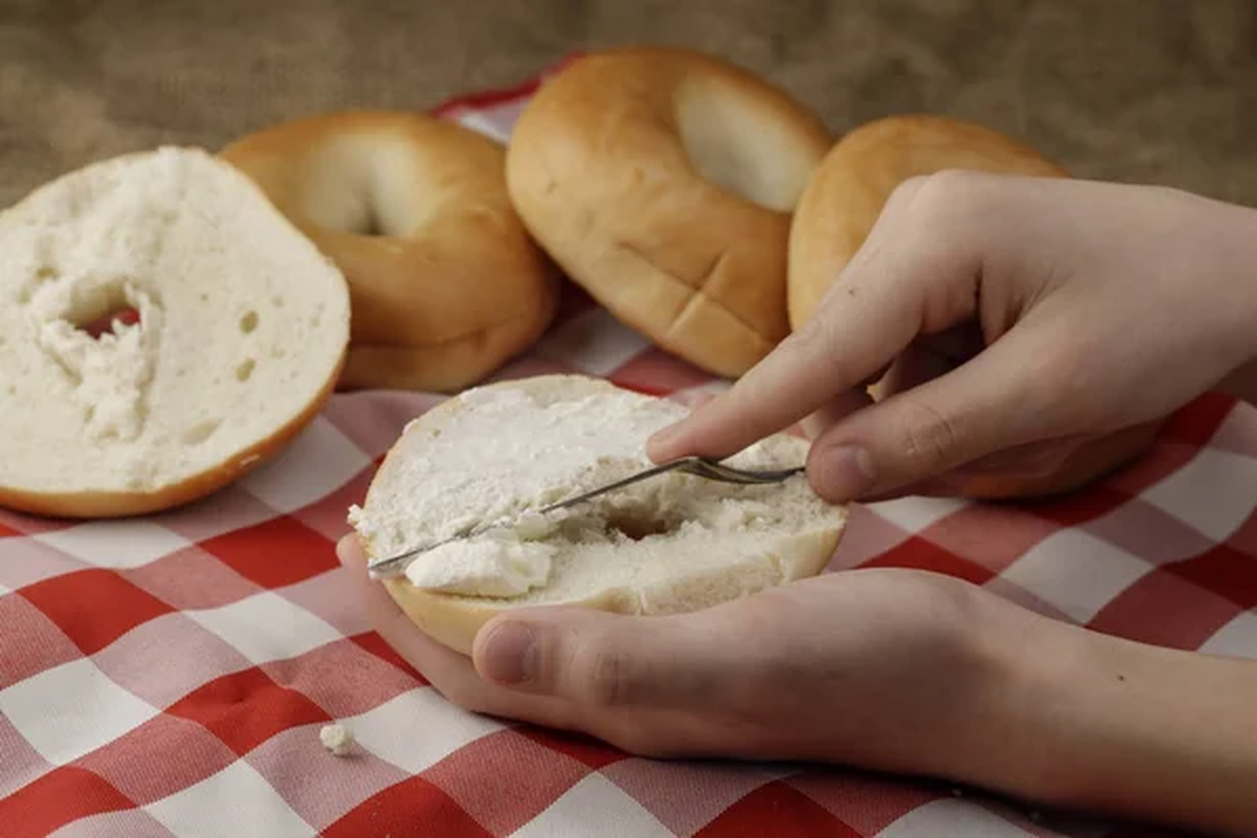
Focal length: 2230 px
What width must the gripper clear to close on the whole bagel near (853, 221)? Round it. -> About 11 cm.
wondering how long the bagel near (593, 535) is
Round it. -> About 10 cm.
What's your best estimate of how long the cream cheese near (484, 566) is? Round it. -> About 3 cm.
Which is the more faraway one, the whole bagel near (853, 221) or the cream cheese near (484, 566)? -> The whole bagel.
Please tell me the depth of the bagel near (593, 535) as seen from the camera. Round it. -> About 45 cm.
